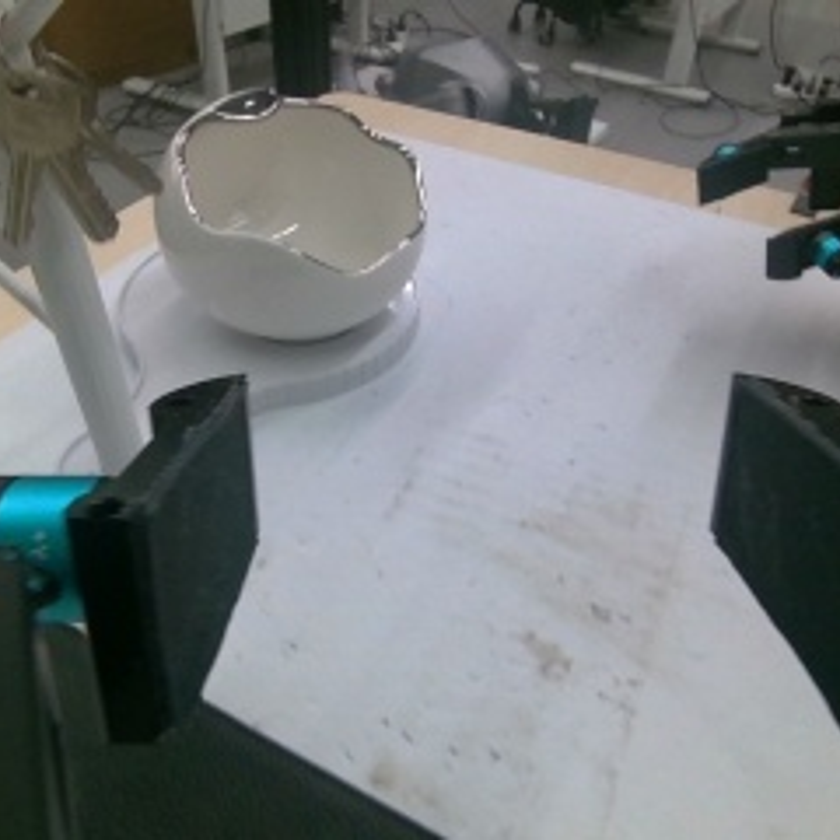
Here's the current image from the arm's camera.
width of the bowl located at (288, 215)? Reply in plain English.

For the bowl located at (288, 215), the width is 0.12 meters.

What's the distance to the white stand located at (722, 40) from the camera position? Reply in plain English.

Measured from the camera, the white stand located at (722, 40) is 3.17 meters away.

Work out how far the bowl located at (288, 215) is from the camera's viewpoint. Reply in plain English.

The estimated depth of the bowl located at (288, 215) from the camera is 0.43 meters.

